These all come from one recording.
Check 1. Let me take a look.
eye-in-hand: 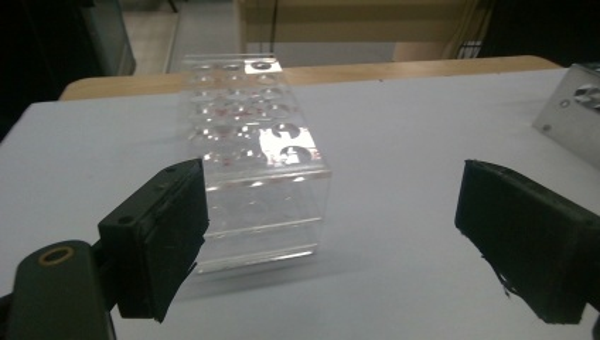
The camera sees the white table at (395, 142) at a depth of 31 cm.
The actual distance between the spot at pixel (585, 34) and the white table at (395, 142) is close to 117 cm.
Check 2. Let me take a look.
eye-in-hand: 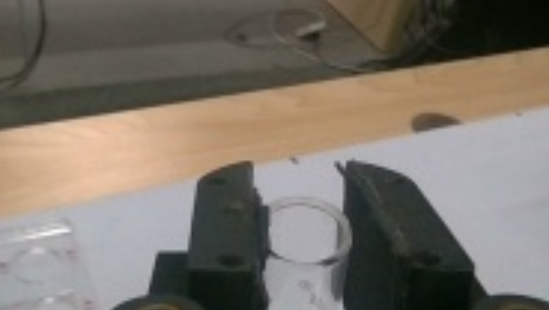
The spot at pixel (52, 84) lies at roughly 159 cm from the camera.
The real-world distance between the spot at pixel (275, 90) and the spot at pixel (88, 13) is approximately 155 cm.
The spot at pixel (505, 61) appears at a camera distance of 62 cm.
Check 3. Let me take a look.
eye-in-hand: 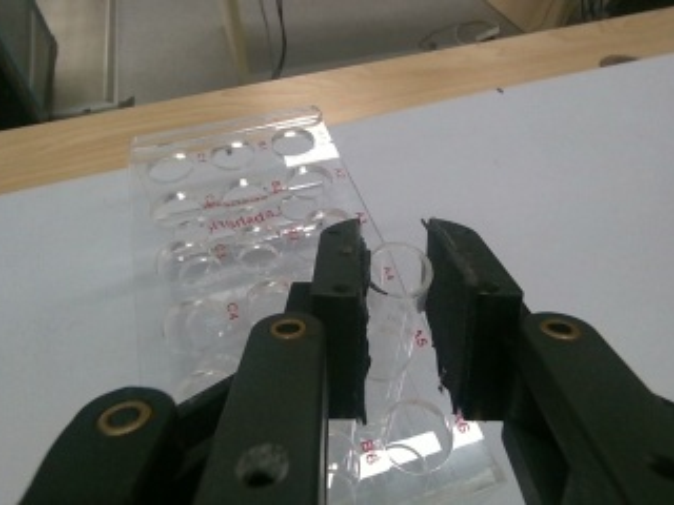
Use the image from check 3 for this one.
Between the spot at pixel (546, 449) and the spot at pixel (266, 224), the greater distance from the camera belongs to the spot at pixel (266, 224).
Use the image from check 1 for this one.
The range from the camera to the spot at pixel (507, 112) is 37 cm.
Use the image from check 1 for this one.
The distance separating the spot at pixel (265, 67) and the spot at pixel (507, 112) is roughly 30 cm.
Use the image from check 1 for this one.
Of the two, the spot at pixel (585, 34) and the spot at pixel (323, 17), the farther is the spot at pixel (323, 17).
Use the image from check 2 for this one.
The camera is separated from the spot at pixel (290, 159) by 41 cm.
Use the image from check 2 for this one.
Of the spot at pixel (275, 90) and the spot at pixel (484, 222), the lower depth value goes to the spot at pixel (484, 222).
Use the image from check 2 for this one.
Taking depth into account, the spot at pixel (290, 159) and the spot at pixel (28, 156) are 17 cm apart.
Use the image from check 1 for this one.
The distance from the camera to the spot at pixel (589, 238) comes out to 6 cm.
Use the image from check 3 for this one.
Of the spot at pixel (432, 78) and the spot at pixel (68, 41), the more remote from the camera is the spot at pixel (68, 41).
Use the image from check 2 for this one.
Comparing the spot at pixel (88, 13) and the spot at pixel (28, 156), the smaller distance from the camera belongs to the spot at pixel (28, 156).
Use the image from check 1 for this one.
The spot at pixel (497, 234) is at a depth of 8 cm.
